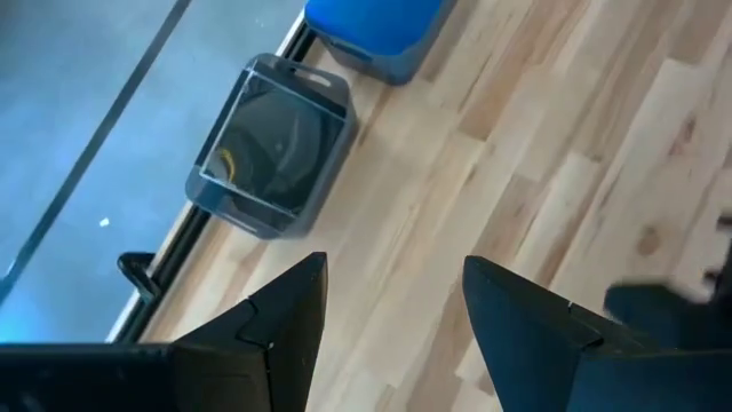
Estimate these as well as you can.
What depth would a depth sensor at the camera report for the spot at (240, 280)?
Roughly 47 cm from the viewpoint.
What depth would a depth sensor at the camera report for the spot at (287, 369)?
Roughly 7 cm from the viewpoint.
What depth would a depth sensor at the camera report for the spot at (483, 216)?
Roughly 43 cm from the viewpoint.
What depth would a depth sensor at the camera report for the spot at (543, 69)?
Roughly 45 cm from the viewpoint.
What depth would a depth sensor at the camera report for the spot at (167, 42)?
Roughly 179 cm from the viewpoint.
What depth would a depth sensor at the camera report for the spot at (246, 264)?
Roughly 48 cm from the viewpoint.
Work out how far the spot at (140, 41) is from the camera's viewpoint.
The depth is 183 cm.
